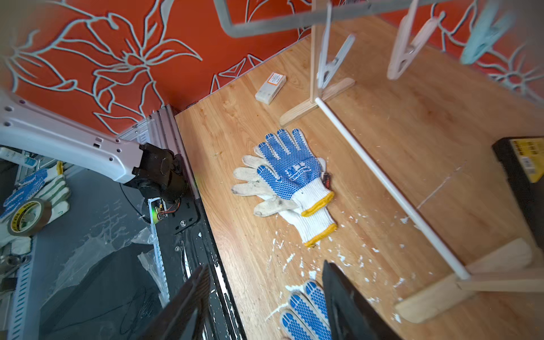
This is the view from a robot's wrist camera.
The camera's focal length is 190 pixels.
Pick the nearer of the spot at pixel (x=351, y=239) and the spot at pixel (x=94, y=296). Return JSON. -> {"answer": "spot at pixel (x=351, y=239)"}
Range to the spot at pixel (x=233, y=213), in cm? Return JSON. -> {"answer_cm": 43.4}
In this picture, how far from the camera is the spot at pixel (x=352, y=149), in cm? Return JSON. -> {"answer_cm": 43.6}
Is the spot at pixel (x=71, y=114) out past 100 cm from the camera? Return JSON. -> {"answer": false}
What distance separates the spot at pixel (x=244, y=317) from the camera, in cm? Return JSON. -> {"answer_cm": 34.2}
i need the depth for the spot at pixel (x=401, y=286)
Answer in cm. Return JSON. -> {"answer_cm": 31.3}
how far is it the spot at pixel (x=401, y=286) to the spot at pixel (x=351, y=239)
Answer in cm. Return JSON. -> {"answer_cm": 9.5}
